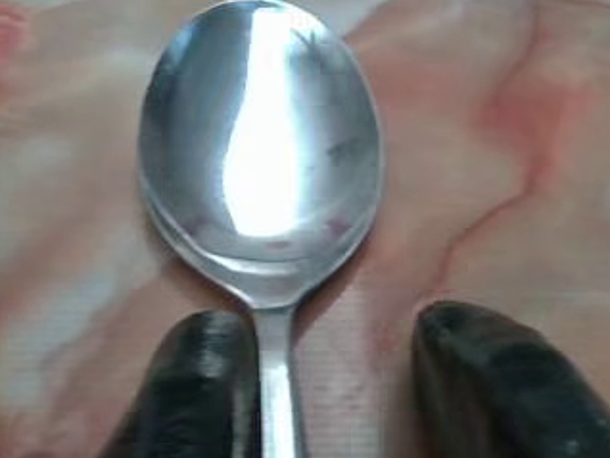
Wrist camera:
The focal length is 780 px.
[request] how far away is the steel spoon at pixel (263, 183) from the camera in this shot
Options: 13 cm | 7 cm | 4 cm | 23 cm
[reply] 13 cm
[request] how far away is pixel (62, 196) from the camera in this shot
Options: 13 cm | 22 cm | 39 cm
[reply] 13 cm
[request] how far away is pixel (350, 190) from the camera in this shot
Options: 6 cm | 13 cm
[reply] 13 cm
[request] how far away is pixel (81, 449) from the camera in this shot
Options: 20 cm | 10 cm | 14 cm
[reply] 10 cm
